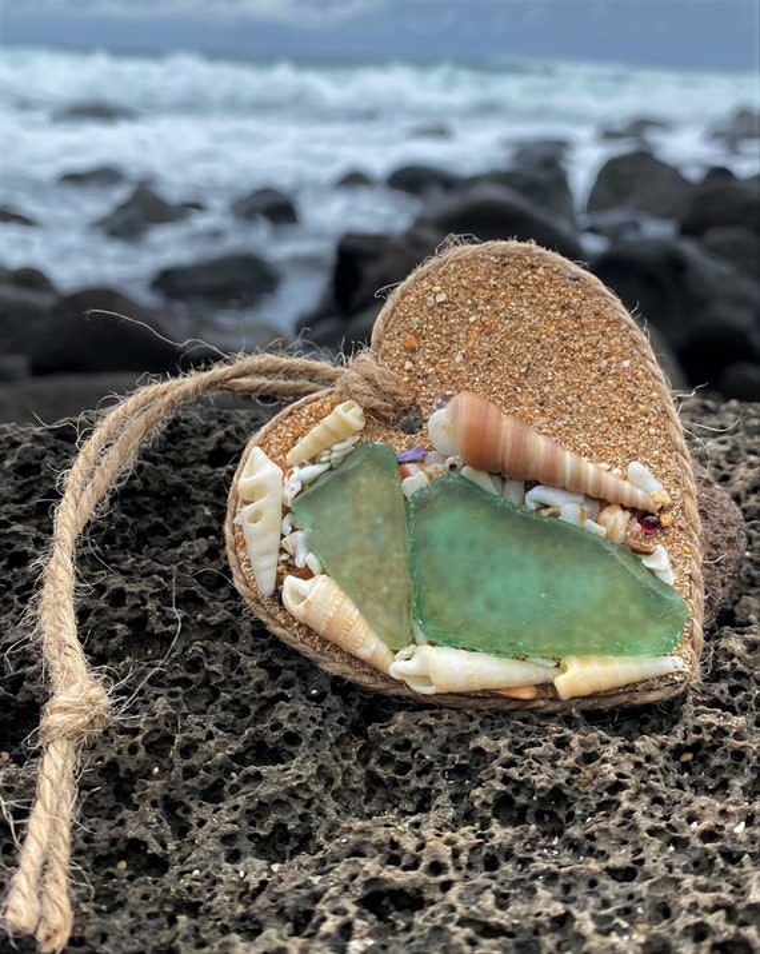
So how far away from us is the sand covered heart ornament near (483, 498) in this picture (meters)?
0.254 meters
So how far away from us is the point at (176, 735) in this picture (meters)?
0.236 meters
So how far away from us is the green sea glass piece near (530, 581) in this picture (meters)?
0.247 meters
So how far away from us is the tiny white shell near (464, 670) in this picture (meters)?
0.239 meters
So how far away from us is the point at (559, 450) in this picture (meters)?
0.251 meters
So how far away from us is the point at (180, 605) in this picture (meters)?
0.259 meters
